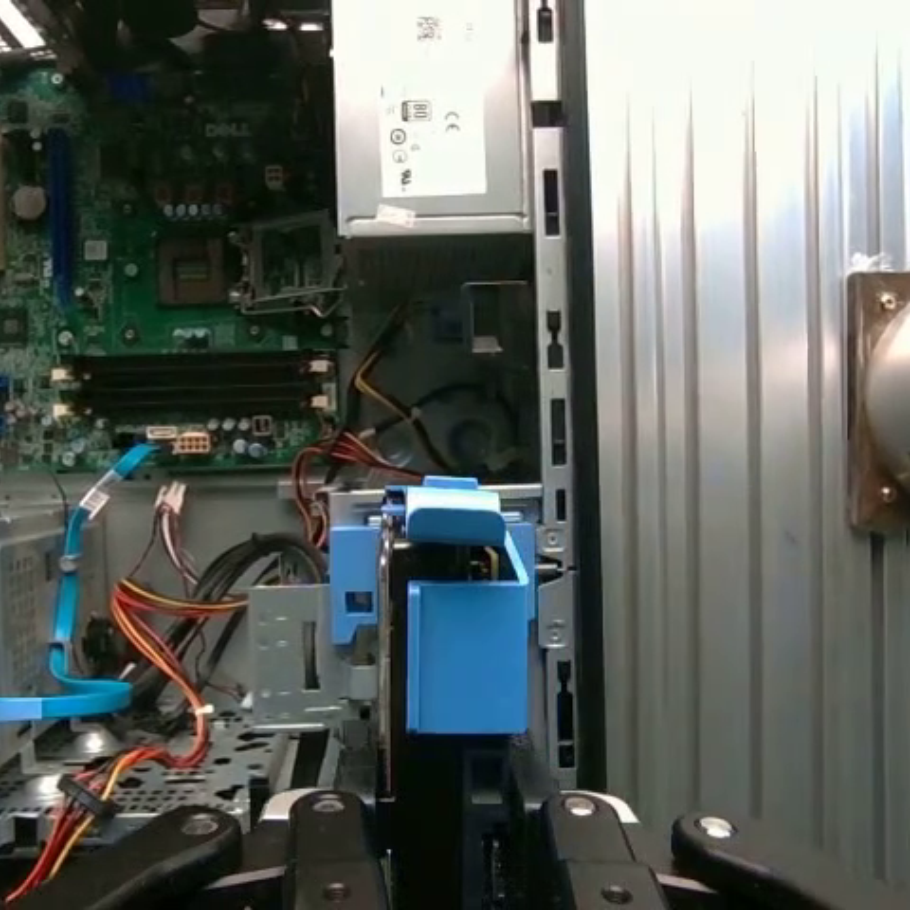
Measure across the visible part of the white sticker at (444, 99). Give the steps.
Real size: about 4.3 cm
Opposite edges: (380, 99), (484, 99)
Size in the image = 484 - 380 = 104 px
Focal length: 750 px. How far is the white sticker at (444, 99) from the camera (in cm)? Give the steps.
Depth = focal length * real size / size in the image = 750 * 4.3 / 104 = 31.0 cm
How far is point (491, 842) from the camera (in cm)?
12.7
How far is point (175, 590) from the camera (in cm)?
44.8
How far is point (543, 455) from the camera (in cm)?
30.0
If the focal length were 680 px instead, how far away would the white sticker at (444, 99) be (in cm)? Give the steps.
Depth = focal length * real size / size in the image = 680 * 4.3 / 104 = 28.1 cm
